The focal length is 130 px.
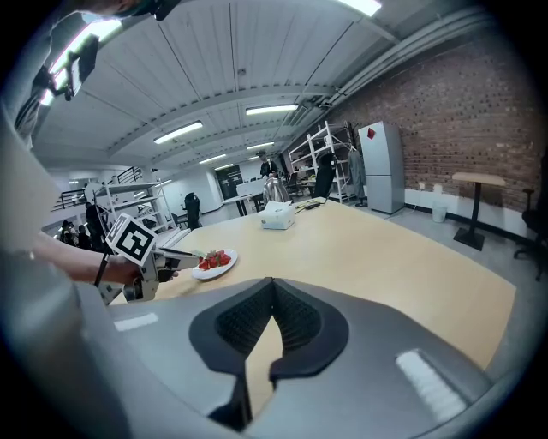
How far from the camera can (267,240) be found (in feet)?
1.54

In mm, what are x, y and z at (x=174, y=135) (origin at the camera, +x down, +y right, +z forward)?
(-1698, -2141, 2095)

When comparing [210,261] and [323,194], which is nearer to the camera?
[210,261]

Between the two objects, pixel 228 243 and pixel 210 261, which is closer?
pixel 210 261

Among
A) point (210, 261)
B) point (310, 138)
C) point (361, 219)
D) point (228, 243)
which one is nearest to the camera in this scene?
point (210, 261)

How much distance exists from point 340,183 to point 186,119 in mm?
4052

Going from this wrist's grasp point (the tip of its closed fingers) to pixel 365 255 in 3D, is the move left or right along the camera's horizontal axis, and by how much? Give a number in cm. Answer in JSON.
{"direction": "right", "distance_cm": 21.7}

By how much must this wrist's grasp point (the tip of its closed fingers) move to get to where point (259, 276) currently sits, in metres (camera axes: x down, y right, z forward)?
(0.093, -0.031, 0.187)

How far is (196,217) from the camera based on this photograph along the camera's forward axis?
207.7 centimetres

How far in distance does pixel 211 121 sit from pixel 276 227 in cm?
372.1

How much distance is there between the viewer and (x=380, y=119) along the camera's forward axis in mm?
1721

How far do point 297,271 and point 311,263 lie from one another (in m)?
0.04

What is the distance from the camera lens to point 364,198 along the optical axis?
2.44m

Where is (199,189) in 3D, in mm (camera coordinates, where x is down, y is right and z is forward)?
(-995, -2902, 4586)

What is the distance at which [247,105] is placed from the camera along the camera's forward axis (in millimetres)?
2505

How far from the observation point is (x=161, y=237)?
2.646 feet

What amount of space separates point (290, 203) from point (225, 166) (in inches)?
189.93

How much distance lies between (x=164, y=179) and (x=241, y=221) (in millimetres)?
5747

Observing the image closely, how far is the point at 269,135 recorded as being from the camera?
4.37 meters

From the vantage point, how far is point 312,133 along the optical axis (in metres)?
4.05

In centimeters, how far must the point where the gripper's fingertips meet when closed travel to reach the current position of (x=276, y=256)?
25.9

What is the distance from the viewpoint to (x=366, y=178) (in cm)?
206.0

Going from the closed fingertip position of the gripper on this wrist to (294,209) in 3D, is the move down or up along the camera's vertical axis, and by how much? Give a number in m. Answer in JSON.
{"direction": "up", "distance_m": 0.079}

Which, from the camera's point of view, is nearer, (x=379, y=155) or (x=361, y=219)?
(x=361, y=219)

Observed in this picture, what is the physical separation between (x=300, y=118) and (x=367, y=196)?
3.04 metres

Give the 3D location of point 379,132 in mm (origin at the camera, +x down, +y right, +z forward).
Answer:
(-1268, 1603, 1453)

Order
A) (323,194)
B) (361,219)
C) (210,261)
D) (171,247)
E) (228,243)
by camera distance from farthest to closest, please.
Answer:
(323,194) → (171,247) → (228,243) → (361,219) → (210,261)
